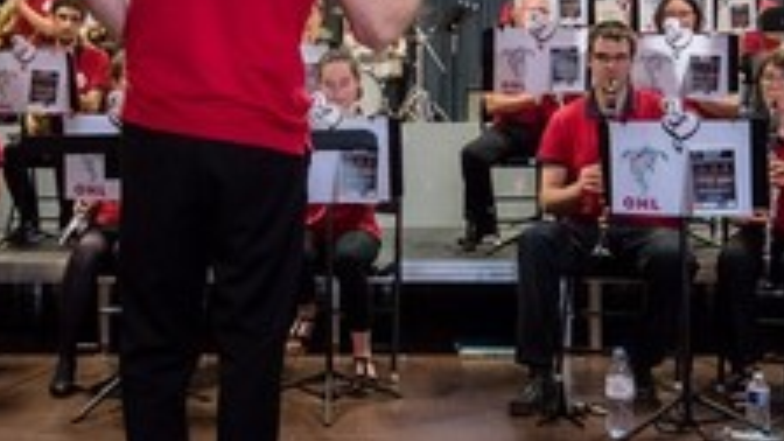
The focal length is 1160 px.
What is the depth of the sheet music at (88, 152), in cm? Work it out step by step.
Opposite edges: (91, 114), (91, 202)
True size ~ 35.4 cm
Size in pixels = 202 - 114 = 88 px
Depth = focal length * true size / size in pixels = 1160 * 35.4 / 88 = 466.6 cm
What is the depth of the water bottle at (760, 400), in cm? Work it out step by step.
Opposite edges: (758, 369), (761, 432)
True size ~ 21.3 cm
Size in pixels = sqrt((761 - 758)**2 + (432 - 369)**2) = 63 px
Depth = focal length * true size / size in pixels = 1160 * 21.3 / 63 = 392.2 cm
